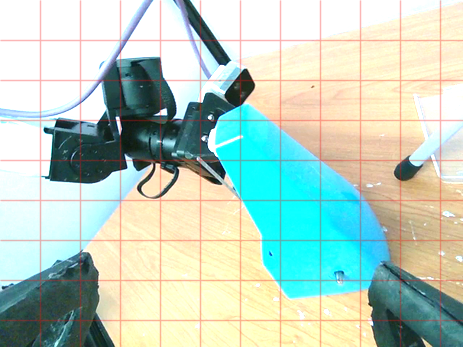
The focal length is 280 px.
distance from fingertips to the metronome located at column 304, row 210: 107 millimeters.
